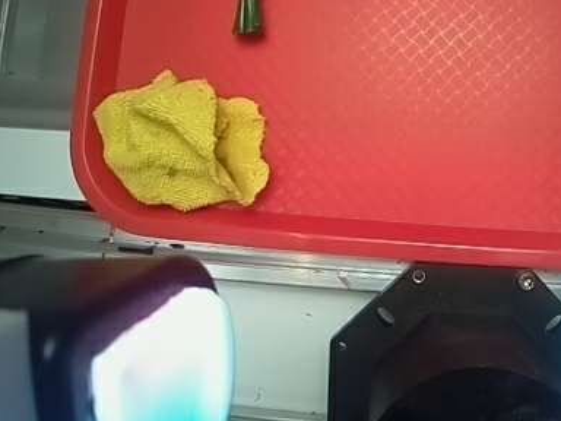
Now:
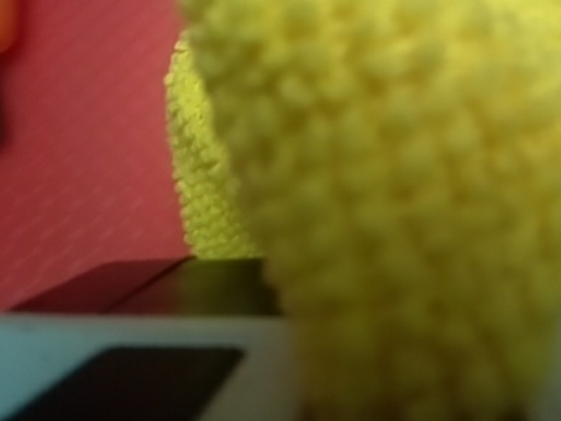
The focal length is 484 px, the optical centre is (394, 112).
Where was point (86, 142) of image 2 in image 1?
[314, 40]
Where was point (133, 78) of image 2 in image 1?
[344, 2]
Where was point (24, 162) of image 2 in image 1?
[274, 51]
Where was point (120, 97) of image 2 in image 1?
[335, 13]
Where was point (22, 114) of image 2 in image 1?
[274, 21]
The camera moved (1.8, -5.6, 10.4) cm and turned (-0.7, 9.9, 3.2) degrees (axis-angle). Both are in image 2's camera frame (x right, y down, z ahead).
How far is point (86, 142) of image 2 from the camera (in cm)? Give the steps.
In image 1: (314, 40)
Lens distortion: too large to triangulate
Estimated depth ≈ 18.6 cm
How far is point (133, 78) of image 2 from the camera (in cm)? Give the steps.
In image 1: (344, 2)
Lens distortion: too large to triangulate
Estimated depth ≈ 19.2 cm
